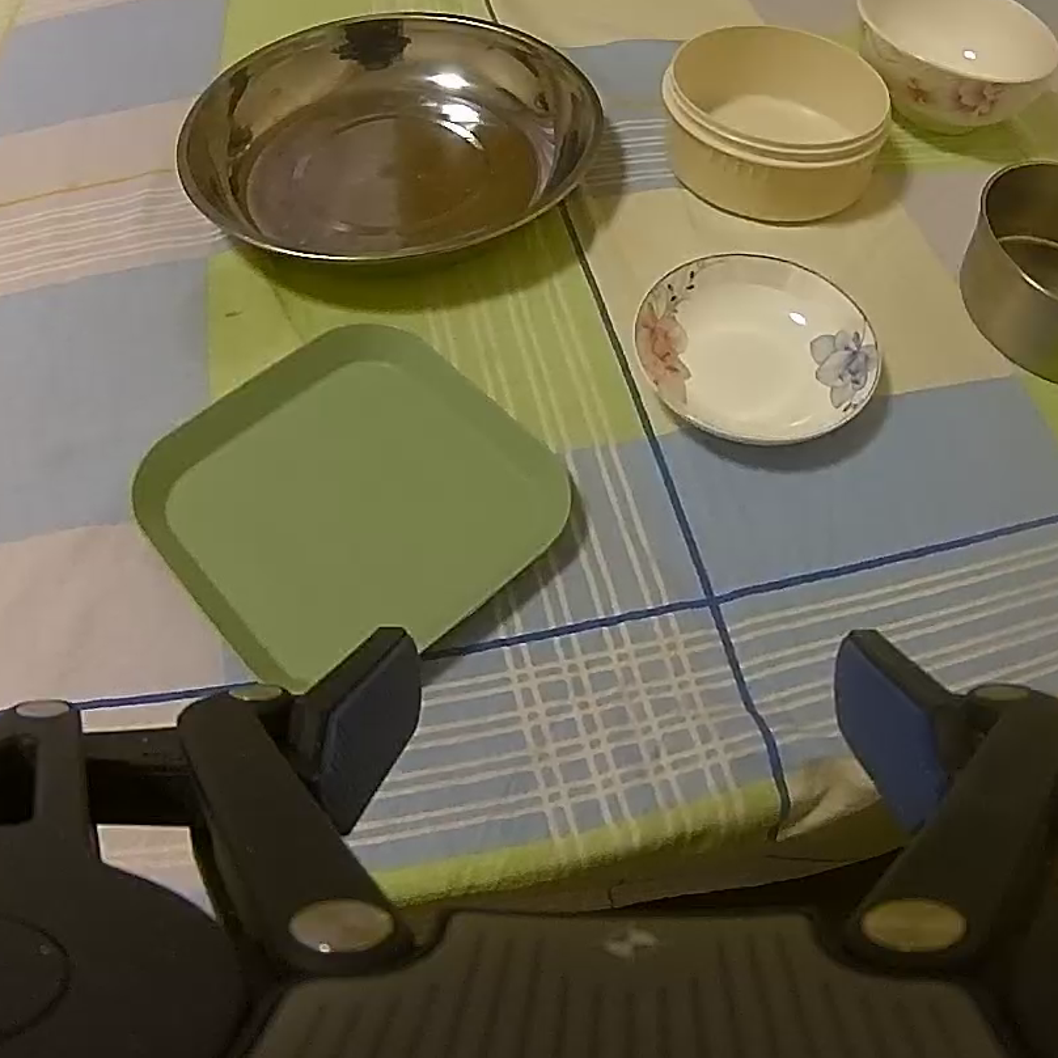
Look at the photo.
Question: Compared with panning left, does panning the camera right carry less or more chance of the green square plate at (351, 496) blocking the middle of the view?
Answer: Less.

Question: If I flick the small floral saucer at (756, 347) sideways toward whichever left-or-right border of the image is farthest, does it go left or right?
Answer: Left.

